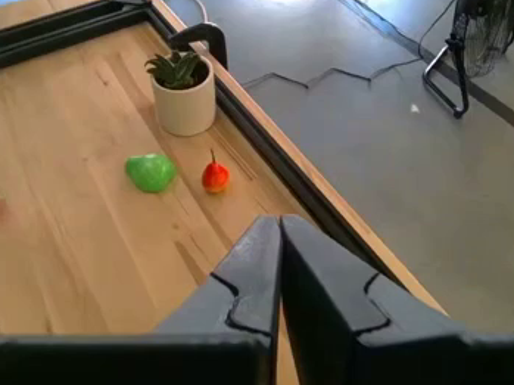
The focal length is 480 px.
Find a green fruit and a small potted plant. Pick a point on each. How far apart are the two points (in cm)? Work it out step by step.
Green fruit: at (149, 168), depth ≈ 54.0 cm
Small potted plant: at (181, 73), depth ≈ 56.5 cm
Difference in the image plane ≈ 11.7 cm
Depth difference = 56.5 − 54.0 = 2.5 cm
Straight-line distance = √(difference in the image plane² + depth difference²) = √(11.7² + 2.5²) = 12.0 cm
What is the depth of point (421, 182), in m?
1.63
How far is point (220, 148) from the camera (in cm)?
58.5
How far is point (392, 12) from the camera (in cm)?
234.1
